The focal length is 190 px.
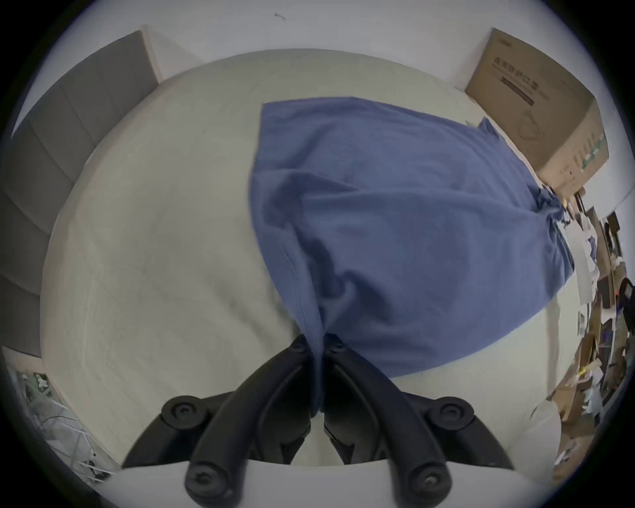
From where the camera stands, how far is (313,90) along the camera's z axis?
0.221 meters

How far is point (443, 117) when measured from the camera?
0.831 ft

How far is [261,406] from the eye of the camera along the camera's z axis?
4.8 centimetres

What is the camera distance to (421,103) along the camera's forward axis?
0.835 feet
